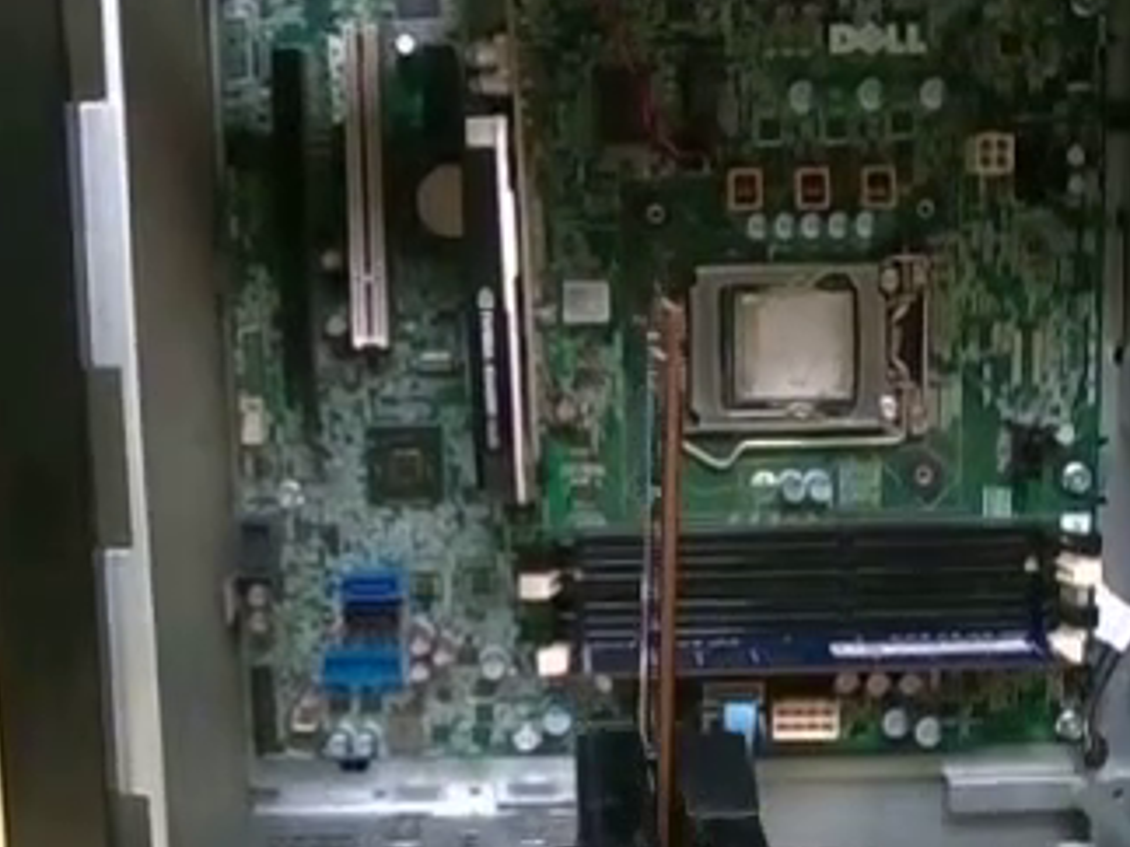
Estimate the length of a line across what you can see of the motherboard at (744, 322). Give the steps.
Physical size ~ 24.3 cm
Edge pixels: (232, 333), (1096, 316)
Size in pixels = sqrt((1096 - 232)**2 + (333 - 316)**2) = 864 px
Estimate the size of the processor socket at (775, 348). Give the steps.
Physical size ~ 5.3 cm
Edge pixels: (694, 348), (886, 348)
Size in pixels = 886 - 694 = 192 px
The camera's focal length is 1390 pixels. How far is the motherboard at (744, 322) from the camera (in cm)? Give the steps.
Distance from the camera = focal length * physical size / size in pixels = 1390 * 24.3 / 864 = 39.1 cm
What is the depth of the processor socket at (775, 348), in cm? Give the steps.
Distance from the camera = focal length * physical size / size in pixels = 1390 * 5.3 / 192 = 38.4 cm
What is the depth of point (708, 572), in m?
0.392
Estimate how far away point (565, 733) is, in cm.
40.0
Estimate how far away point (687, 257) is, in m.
0.387
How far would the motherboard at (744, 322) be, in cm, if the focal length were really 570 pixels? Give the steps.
Distance from the camera = focal length * physical size / size in pixels = 570 * 24.3 / 864 = 16.0 cm
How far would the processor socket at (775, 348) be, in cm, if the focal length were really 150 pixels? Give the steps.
Distance from the camera = focal length * physical size / size in pixels = 150 * 5.3 / 192 = 4.1 cm
